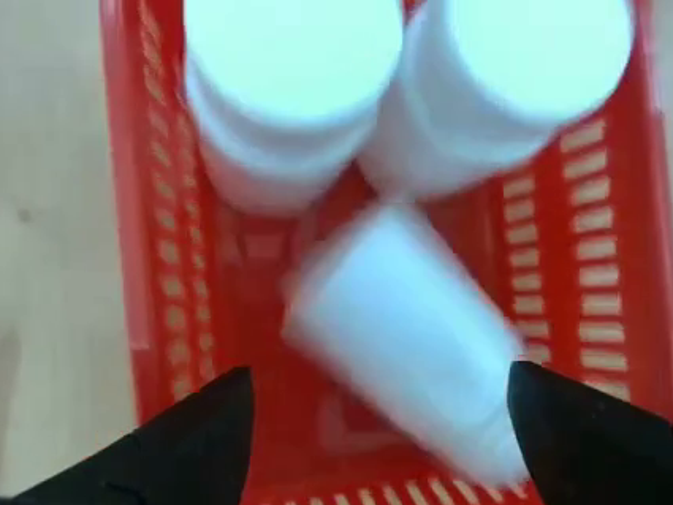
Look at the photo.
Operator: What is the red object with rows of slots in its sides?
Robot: A plastic basket
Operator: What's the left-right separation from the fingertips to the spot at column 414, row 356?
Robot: Right: 0.9 cm
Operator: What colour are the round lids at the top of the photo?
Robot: White
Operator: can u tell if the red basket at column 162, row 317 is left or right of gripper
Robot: Left
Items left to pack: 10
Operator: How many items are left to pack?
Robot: 10 items
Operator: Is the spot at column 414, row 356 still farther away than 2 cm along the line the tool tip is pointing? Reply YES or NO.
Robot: NO
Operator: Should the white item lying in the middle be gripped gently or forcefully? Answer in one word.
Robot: Gently
